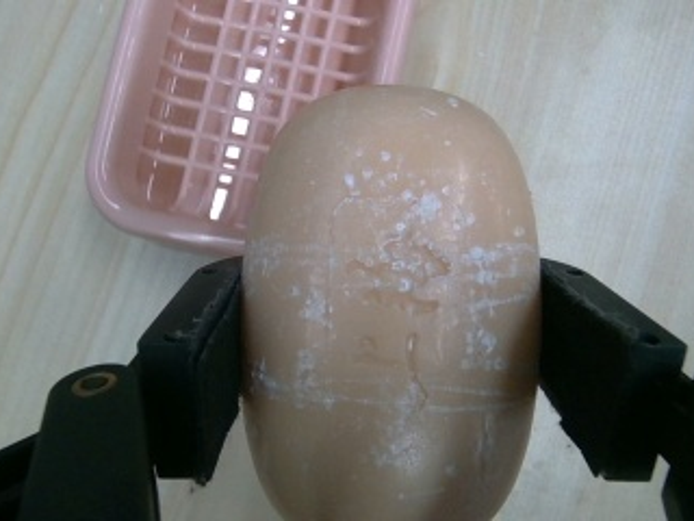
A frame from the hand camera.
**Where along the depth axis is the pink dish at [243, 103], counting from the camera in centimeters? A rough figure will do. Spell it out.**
sixteen centimetres

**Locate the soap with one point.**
[389, 305]

